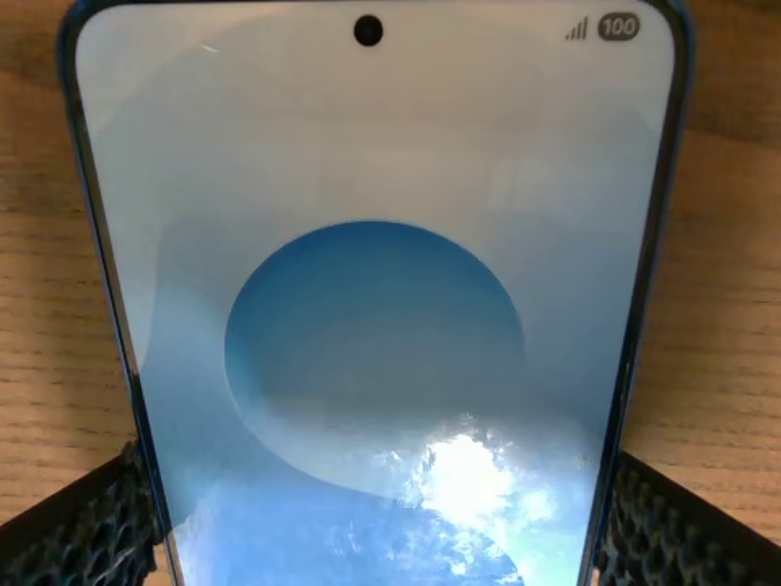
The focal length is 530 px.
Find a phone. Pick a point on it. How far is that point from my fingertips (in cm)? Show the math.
Where the fingertips would meet: pixel (373, 481), depth ≈ 9.5 cm
Phone: pixel (376, 168), depth ≈ 6.9 cm
Forward = object depth − fingertip depth = 6.9 − 9.5 = -2.6 cm
Right of the fingertips ≈ 0.1 cm
Down from the fingertips ≈ -5.0 cm
Total distance = √(forward² + right² + down²) = √((-2.6)² + 0.1² + (-5.0)²) = 5.6 cm
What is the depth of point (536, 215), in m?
0.07
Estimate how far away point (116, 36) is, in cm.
6.5
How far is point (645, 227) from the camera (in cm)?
7.3
